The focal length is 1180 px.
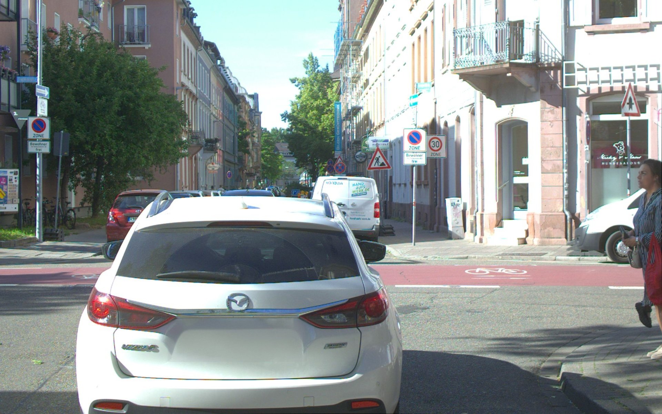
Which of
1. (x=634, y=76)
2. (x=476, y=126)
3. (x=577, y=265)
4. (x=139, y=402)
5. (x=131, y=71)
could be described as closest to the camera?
(x=139, y=402)

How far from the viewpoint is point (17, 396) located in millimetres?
8547

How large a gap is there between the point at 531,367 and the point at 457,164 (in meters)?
27.5

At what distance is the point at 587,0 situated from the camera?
89.7 ft

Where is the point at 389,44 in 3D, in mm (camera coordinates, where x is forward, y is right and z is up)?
(64290, 3277, 8549)

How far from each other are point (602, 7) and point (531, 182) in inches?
177

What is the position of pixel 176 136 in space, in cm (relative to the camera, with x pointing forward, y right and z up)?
(4253, -550, 237)

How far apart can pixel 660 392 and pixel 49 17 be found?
42.2 metres

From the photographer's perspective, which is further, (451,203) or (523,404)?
(451,203)

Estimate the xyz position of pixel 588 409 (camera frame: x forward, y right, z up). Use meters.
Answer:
(8.18, 1.79, -1.42)

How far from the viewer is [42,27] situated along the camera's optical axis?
42.4m

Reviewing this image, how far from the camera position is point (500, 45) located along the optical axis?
2896cm

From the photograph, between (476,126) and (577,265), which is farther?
(476,126)

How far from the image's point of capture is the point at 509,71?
28103mm

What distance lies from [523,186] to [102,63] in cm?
2077

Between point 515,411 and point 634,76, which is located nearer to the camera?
point 515,411

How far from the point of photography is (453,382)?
9265 millimetres

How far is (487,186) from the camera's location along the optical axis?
31.9 metres

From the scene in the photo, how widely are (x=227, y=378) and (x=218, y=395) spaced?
0.32 feet

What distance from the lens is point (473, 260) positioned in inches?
924

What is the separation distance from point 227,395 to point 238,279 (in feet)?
1.85

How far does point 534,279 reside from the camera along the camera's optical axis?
1812 cm

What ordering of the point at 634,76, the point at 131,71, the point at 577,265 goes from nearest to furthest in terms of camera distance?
the point at 577,265
the point at 634,76
the point at 131,71
